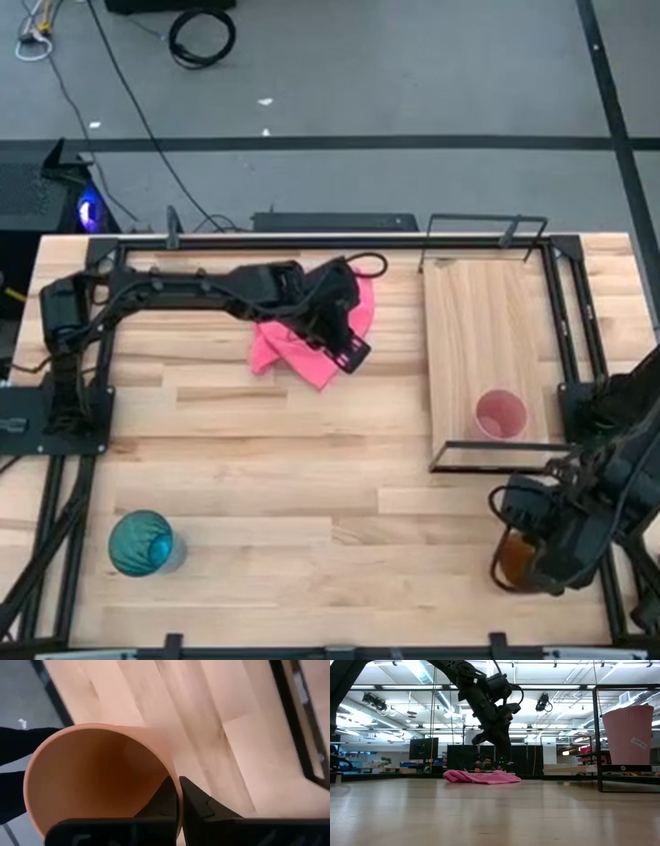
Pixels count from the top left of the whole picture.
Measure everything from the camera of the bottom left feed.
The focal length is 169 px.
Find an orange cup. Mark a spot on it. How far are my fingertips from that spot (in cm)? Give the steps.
Where the fingertips would meet: pixel (179, 783), depth ≈ 10.9 cm
Orange cup: pixel (98, 771), depth ≈ 14.9 cm
Ahead = object depth - fingertip depth = 14.9 - 10.9 = 4.0 cm
Right of the fingertips ≈ -6.8 cm
Down from the fingertips ≈ -0.3 cm
Distance = √(ahead² + right² + down²) = √(4.0² + (-6.8)² + (-0.3)²) = 7.9 cm
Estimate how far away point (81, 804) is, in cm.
12.0
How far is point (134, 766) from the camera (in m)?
0.193
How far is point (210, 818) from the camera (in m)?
0.057
